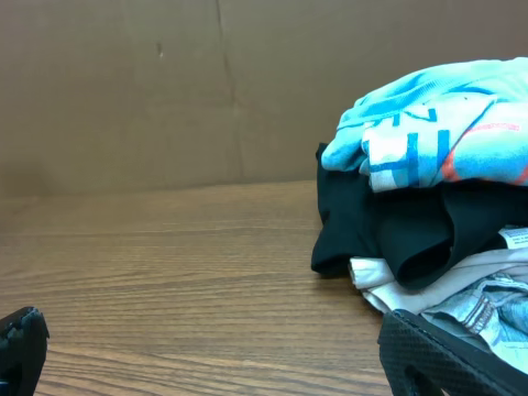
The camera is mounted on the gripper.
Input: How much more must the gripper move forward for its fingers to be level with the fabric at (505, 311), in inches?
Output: 5.8 in.
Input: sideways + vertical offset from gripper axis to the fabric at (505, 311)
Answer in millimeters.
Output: Right: 232 mm, then down: 129 mm.
